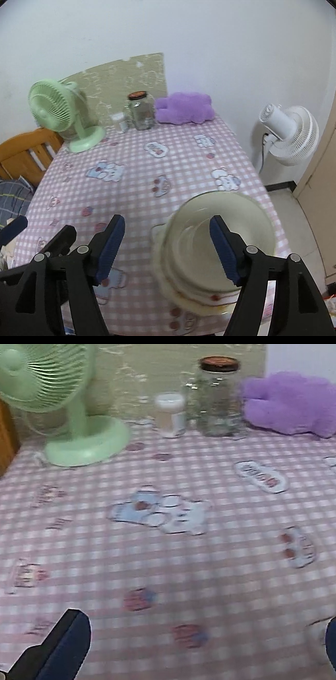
Of the purple plush at column 297, row 402 and the green fan at column 35, row 364, the camera is closer to the green fan.
From where the picture was taken, the pink checked table at column 202, row 557 is about 36 centimetres away.
The surface at column 63, row 471 and the surface at column 149, row 403 differ in depth, and the closer of them is the surface at column 63, row 471.
In this photo, of the surface at column 223, row 618 and the surface at column 139, row 531, the more distant one is the surface at column 139, row 531.
The actual distance between the pink checked table at column 202, row 557 and the purple plush at column 297, row 402 is close to 38 centimetres.
The distance from the camera to the surface at column 229, row 552 is 37 centimetres.
